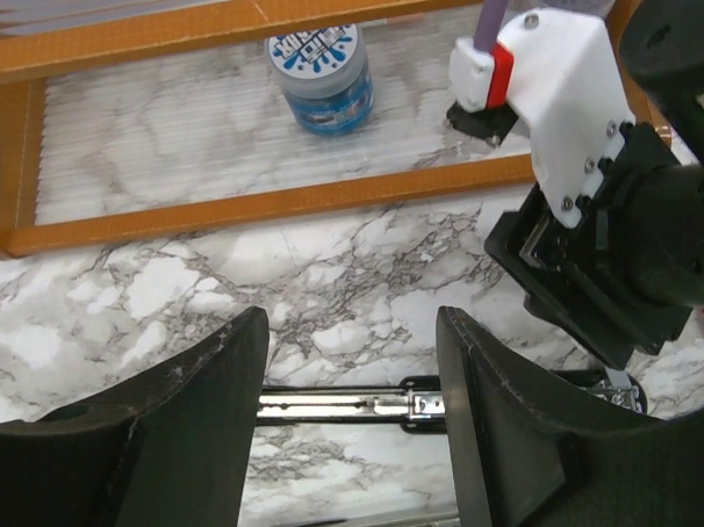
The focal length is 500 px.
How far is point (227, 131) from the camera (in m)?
0.408
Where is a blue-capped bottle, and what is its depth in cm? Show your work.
Location: (317, 57)
Edges: (283, 89), (369, 74)
Apparent size = √((369 - 283)² + (89 - 74)²) = 87 px
True size ≈ 5.9 cm
Distance = focal length × true size / apparent size = 500 × 5.9 / 87 = 33.9 cm
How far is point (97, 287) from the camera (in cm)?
38.3
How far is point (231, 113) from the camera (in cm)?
41.2
